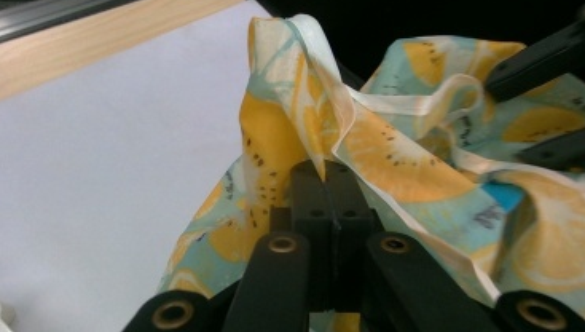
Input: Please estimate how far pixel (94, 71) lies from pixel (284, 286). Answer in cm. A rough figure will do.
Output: The distance is about 37cm.
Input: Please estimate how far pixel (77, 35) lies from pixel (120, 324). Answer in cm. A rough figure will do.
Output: The distance is about 30cm.
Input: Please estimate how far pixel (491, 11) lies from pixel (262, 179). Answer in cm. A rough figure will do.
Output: The distance is about 83cm.
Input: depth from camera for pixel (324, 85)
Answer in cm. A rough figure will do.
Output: The camera is 10cm from pixel (324, 85).
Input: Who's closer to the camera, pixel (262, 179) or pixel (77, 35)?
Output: Pretty sure it's pixel (262, 179).
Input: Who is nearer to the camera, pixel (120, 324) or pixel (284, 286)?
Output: Pixel (284, 286) is closer.
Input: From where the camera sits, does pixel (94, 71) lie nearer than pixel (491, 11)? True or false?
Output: True
